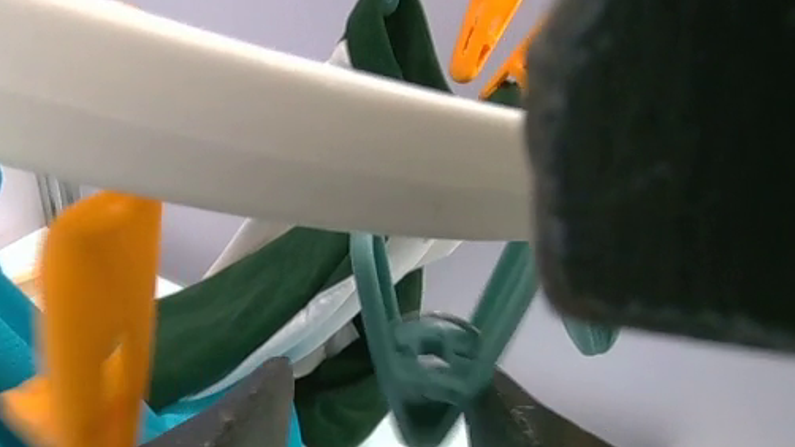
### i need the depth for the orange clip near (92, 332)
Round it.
9 centimeters.

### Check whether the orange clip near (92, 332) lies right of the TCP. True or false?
False.

